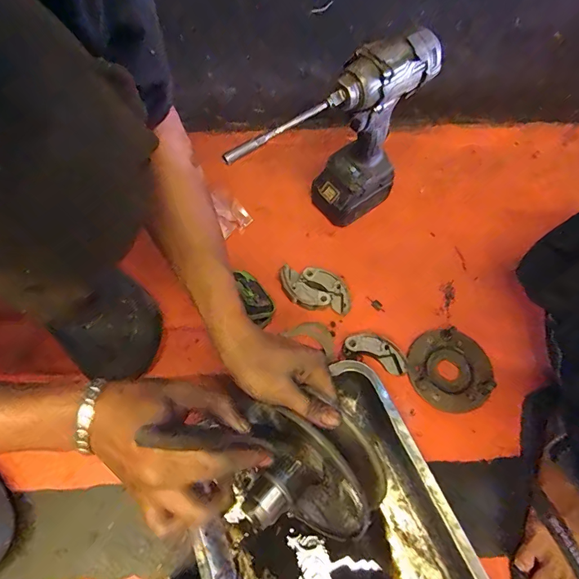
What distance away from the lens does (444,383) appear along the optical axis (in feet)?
1.631

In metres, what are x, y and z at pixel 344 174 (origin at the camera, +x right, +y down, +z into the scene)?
(0.081, -0.168, 0.562)

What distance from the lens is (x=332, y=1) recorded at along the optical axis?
498 mm

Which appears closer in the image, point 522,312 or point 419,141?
point 522,312

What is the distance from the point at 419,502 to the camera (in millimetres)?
431

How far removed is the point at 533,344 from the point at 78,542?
0.599 m

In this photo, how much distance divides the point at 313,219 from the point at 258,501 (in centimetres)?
41.1

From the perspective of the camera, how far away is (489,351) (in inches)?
20.68

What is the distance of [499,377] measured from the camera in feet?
1.662

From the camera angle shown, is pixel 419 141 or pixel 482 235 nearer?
pixel 482 235

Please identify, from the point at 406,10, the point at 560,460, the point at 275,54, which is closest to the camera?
the point at 560,460

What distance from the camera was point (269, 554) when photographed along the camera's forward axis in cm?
41.2

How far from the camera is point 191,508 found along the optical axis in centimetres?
26.7

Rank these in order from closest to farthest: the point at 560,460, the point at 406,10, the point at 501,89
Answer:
the point at 560,460 < the point at 406,10 < the point at 501,89

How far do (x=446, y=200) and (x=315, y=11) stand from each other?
339 millimetres

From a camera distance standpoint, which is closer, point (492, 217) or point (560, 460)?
point (560, 460)

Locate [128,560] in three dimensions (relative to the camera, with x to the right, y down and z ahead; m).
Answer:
(-0.174, 0.293, 0.416)

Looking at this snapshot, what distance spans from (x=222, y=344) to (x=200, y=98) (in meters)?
0.470

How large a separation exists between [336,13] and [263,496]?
0.581 metres

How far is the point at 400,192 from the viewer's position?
0.635 meters

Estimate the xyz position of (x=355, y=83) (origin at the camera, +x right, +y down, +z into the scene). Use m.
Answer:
(0.070, -0.218, 0.406)

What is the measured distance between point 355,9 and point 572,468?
1.983 feet

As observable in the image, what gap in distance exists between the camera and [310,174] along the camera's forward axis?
635mm
